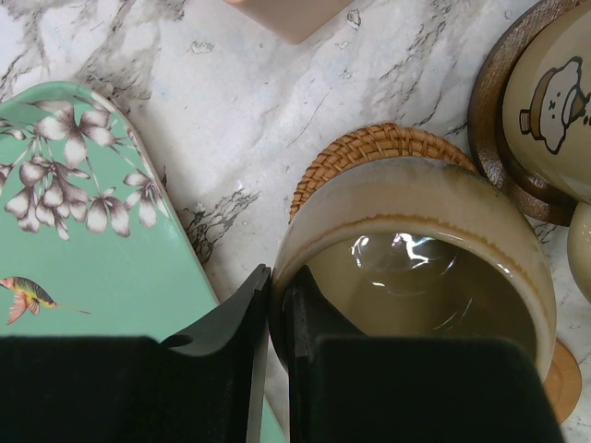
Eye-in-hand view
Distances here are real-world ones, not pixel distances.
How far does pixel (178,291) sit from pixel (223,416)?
About 18.7 cm apart.
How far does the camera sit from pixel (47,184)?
Roughly 22.7 cm from the viewpoint.
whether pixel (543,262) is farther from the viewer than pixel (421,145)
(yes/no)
No
